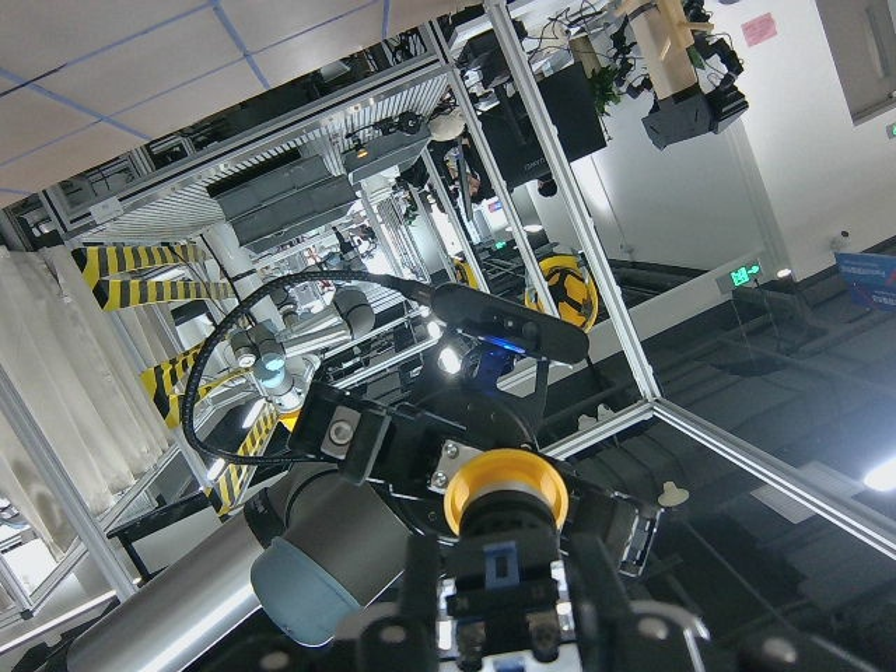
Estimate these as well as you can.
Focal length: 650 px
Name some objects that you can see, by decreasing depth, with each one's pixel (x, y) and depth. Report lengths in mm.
- metal frame: [571, 189]; 1296 mm
- metal frame: [13, 406]; 1261 mm
- ceiling light: [450, 360]; 342 mm

